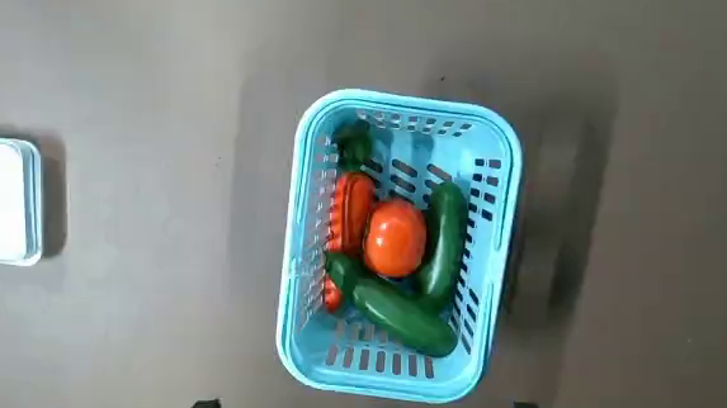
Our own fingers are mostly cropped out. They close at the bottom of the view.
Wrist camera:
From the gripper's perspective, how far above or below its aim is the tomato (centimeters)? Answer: 0.8 up
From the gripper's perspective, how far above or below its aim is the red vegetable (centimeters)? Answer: 3.1 up
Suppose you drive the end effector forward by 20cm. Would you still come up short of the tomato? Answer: yes
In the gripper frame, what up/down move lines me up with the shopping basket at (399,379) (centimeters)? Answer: 11.9 down
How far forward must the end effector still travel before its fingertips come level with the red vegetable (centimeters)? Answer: 39.5
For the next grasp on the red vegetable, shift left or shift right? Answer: left
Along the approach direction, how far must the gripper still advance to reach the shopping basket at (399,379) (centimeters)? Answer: 30.3
